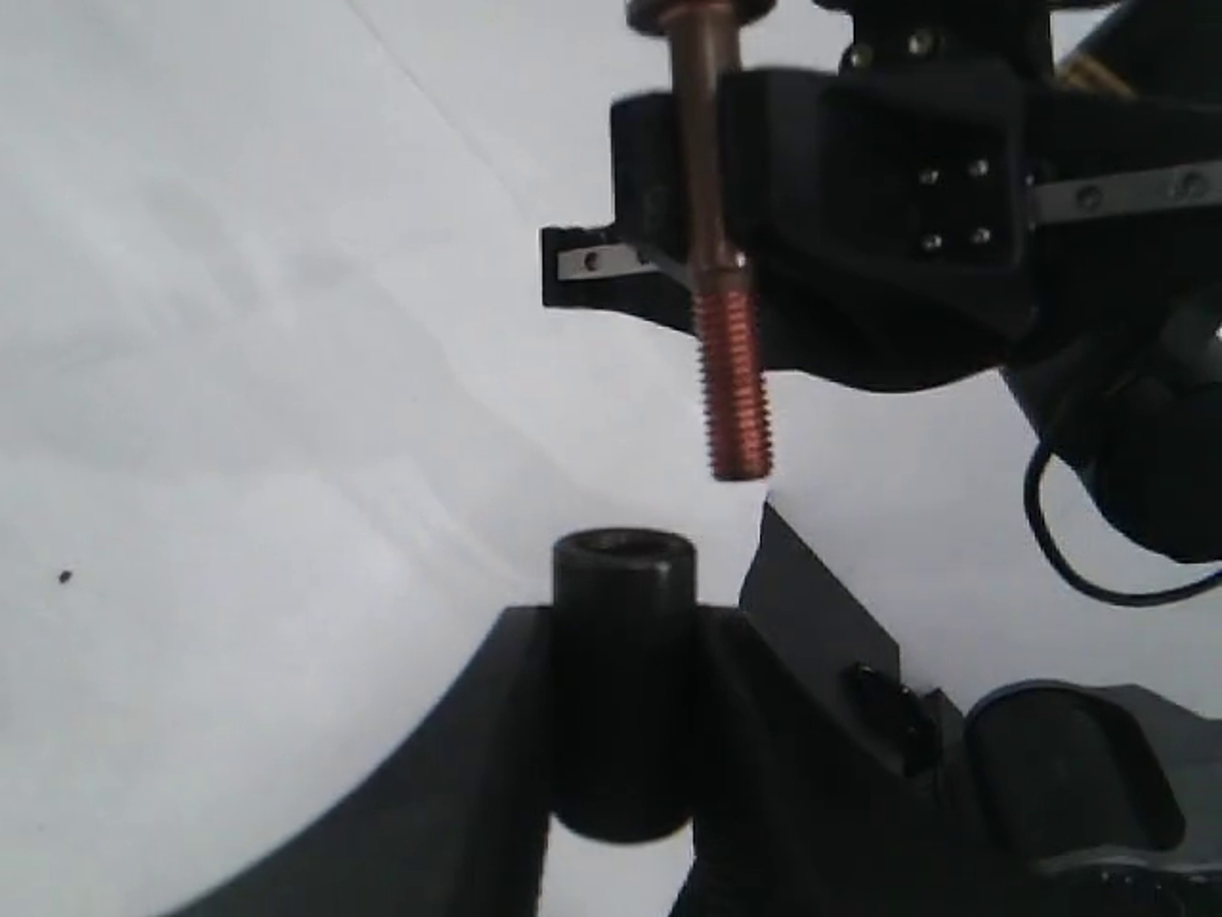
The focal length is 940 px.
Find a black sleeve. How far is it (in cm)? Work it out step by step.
Position in the image: (621, 673)
Endpoints: (622, 528), (622, 843)
Span in pixels = 843 - 528 = 315 px
Real span ≈ 3.5 cm
Depth = focal length × real span / span in pixels = 940 × 3.5 / 315 = 10.4 cm
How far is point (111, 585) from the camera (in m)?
0.285
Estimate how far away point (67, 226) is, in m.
0.361
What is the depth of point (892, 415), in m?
0.668
